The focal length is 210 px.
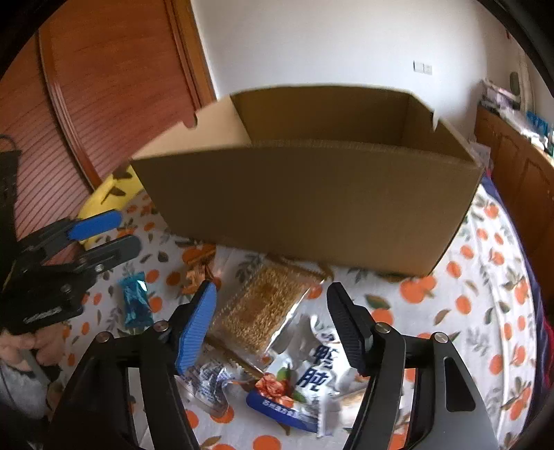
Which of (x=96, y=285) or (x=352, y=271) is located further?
(x=96, y=285)

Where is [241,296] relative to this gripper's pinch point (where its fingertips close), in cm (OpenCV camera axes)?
(-2.5, 1.7, 3.3)

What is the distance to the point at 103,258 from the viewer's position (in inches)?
4.39

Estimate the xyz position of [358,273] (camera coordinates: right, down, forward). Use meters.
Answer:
(0.081, 0.041, 0.182)

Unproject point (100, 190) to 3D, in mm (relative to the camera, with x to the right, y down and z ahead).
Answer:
(-534, -122, 499)

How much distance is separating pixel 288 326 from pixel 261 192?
108 millimetres

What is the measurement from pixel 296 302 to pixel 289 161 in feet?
0.333

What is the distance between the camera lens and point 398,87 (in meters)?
1.230

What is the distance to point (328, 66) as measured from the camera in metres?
1.326

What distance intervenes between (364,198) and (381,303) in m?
0.096

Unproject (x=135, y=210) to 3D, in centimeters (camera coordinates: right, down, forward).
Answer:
(-25.2, -3.4, 33.6)

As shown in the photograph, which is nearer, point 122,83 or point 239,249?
point 239,249

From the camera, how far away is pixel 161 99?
741 millimetres

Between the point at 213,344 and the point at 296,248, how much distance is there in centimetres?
10.9

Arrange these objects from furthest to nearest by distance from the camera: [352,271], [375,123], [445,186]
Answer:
[375,123] → [352,271] → [445,186]

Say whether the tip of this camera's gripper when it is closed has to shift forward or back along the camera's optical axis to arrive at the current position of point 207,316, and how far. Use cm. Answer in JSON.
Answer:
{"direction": "back", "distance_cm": 3.3}

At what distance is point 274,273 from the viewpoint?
176 millimetres

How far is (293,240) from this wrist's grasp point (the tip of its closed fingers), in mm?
64

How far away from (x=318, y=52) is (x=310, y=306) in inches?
74.29

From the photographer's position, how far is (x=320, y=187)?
131mm

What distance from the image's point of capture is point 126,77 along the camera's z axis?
534 millimetres

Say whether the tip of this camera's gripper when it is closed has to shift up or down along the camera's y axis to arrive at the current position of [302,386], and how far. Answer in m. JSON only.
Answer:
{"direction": "down", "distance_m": 0.067}

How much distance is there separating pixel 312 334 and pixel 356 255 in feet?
0.248

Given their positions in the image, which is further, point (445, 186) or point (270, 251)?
point (270, 251)

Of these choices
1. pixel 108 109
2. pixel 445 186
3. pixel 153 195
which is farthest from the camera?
pixel 108 109

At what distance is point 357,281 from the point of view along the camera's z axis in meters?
0.178

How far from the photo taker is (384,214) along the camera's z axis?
128 millimetres
